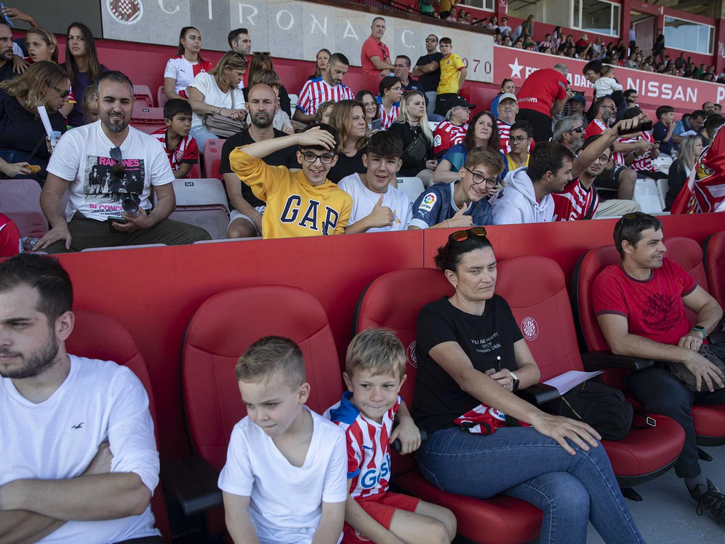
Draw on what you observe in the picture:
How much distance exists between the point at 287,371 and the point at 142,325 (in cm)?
67

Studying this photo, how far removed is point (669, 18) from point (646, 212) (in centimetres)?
1529

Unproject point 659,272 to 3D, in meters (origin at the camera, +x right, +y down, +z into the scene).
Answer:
(1.49, 0.00, 2.74)

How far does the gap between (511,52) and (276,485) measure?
1116cm

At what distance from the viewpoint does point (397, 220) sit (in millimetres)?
2961

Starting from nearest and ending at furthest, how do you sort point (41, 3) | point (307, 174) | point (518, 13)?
point (307, 174)
point (41, 3)
point (518, 13)

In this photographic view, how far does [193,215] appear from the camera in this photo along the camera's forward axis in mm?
3585

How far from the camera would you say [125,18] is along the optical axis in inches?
263

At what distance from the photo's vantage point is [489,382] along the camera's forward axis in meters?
1.83

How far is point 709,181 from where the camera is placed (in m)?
4.13

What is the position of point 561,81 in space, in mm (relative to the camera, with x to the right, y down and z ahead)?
(2259, -2166, 6197)

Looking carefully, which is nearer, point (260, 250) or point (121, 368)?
point (121, 368)

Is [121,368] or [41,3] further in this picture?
[41,3]

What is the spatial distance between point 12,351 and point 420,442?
1.16 metres

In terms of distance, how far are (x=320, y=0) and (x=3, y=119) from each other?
242 inches

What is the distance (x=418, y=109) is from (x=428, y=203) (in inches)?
87.2

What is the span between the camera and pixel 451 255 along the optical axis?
2113 millimetres

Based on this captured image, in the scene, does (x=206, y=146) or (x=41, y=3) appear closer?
(x=206, y=146)

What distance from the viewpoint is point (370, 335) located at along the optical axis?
66.6 inches

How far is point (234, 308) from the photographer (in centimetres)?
178

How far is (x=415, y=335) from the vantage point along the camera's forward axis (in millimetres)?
2142

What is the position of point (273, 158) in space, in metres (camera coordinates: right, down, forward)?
(-0.59, -0.76, 3.64)

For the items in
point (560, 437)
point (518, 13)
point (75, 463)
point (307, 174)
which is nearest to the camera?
point (75, 463)
